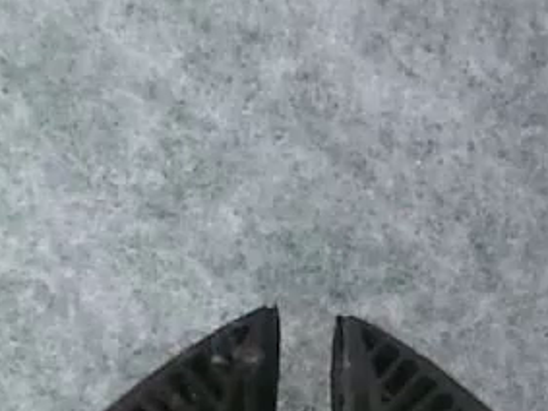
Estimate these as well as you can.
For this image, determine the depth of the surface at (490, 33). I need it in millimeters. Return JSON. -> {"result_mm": 212}
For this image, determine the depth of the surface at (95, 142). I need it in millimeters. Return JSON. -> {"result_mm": 200}
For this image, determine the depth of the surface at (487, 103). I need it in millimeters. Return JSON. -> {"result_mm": 211}
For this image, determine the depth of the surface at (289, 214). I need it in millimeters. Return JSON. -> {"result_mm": 204}
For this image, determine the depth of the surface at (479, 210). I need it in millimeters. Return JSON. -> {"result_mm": 209}
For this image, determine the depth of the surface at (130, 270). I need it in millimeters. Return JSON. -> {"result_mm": 200}
